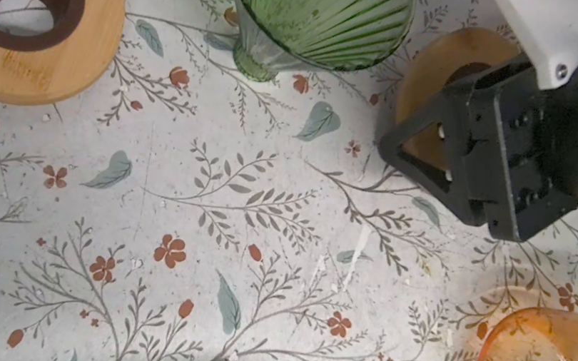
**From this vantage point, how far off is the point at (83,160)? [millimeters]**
~236 mm

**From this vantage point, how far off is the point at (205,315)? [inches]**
~9.6 in

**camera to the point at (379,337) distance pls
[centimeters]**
~28.8 cm

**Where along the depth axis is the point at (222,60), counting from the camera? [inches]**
~11.4 in

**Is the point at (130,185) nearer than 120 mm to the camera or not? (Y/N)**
N

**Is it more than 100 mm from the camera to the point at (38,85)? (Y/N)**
Y

